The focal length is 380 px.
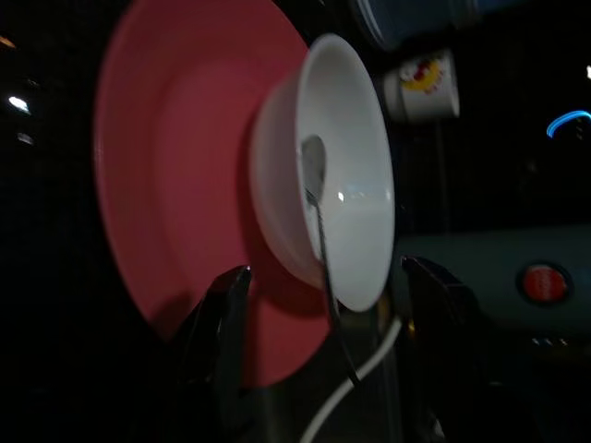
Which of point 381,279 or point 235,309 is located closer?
point 235,309

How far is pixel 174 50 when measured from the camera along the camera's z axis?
157 mm

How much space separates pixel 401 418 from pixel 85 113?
52.1cm

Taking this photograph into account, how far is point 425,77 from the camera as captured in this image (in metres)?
0.459

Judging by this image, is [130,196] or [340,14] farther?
[340,14]

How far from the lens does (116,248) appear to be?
117 millimetres

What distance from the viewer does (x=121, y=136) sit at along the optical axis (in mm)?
126

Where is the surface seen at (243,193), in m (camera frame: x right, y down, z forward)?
(-0.028, -0.011, 0.199)

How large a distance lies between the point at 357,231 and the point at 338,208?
0.073 feet

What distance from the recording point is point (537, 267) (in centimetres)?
39.2

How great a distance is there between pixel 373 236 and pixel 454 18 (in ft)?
0.959

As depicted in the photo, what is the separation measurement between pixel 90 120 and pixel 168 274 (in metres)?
0.061

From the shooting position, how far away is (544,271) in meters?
0.388

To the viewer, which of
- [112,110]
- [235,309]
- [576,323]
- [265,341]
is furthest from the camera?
[576,323]

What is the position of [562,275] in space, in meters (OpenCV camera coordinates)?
(0.274, 0.063, 0.379)

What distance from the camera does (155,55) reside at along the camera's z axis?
0.474ft

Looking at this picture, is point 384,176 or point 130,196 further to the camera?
point 384,176

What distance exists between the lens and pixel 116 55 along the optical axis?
123 mm

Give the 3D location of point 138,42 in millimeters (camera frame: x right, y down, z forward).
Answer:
(-57, -62, 134)

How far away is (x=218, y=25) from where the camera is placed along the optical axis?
18.3 centimetres

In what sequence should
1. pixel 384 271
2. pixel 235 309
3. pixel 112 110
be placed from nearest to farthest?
pixel 235 309 → pixel 112 110 → pixel 384 271

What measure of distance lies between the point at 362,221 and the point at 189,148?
14.7cm

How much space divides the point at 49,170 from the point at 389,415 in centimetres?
49.7
